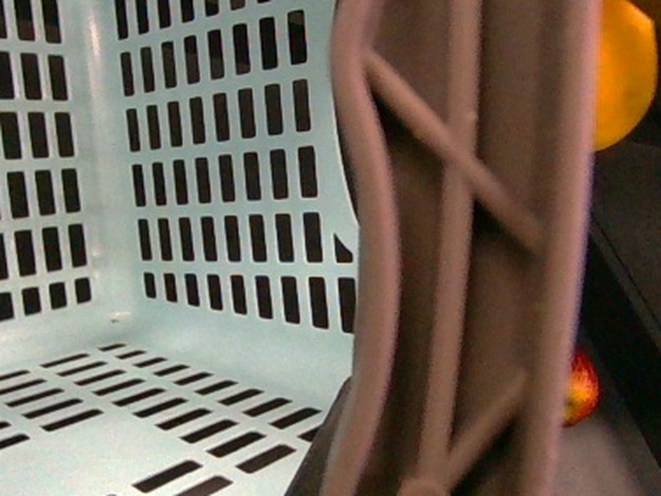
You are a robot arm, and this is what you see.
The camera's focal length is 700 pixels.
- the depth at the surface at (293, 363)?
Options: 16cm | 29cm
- 29cm
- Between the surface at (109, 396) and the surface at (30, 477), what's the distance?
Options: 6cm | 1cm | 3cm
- 6cm
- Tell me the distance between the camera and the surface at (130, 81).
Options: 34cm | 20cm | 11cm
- 34cm
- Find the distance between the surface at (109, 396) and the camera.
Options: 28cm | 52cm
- 28cm
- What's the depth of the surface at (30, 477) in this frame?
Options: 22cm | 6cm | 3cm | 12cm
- 22cm
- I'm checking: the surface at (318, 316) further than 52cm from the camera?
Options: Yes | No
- No
